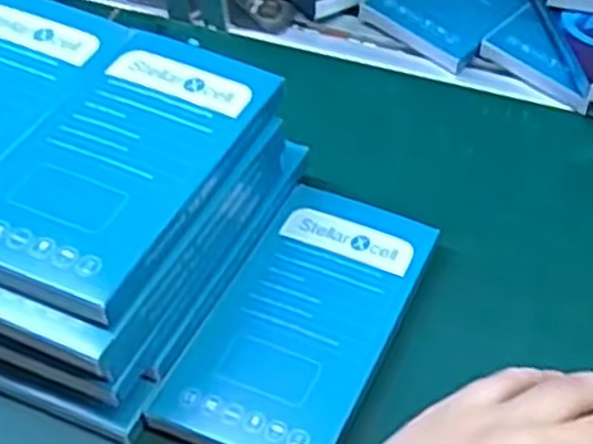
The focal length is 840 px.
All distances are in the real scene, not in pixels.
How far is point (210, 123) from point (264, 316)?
0.09m

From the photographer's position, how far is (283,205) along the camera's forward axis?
42.2 centimetres

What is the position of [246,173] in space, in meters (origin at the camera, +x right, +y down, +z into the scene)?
(-0.020, -0.022, 0.380)

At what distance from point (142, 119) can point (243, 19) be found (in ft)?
0.59

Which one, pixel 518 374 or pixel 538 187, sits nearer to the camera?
pixel 518 374

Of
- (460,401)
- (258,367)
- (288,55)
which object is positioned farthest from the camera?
(288,55)

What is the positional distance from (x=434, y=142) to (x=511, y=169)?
0.05 metres

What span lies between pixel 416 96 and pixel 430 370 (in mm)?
184

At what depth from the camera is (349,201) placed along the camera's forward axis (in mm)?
429

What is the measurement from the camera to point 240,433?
35.4 cm

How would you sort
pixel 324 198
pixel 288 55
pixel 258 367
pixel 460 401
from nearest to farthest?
1. pixel 460 401
2. pixel 258 367
3. pixel 324 198
4. pixel 288 55

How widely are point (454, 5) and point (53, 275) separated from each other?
0.30 m

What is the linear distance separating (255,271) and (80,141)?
0.10 meters

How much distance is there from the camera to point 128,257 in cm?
32.8

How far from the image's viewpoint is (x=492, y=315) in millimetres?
391

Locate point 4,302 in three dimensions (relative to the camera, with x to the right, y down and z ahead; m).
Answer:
(-0.104, 0.028, 0.338)

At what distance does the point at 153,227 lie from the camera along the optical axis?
336 mm

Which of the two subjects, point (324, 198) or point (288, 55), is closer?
point (324, 198)

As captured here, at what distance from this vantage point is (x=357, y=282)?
0.39 metres

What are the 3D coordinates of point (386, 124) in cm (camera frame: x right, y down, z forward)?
(5.2, -5.6, 47.6)

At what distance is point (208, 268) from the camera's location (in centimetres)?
38.0

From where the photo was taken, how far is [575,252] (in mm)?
410

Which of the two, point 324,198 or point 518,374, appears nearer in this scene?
point 518,374
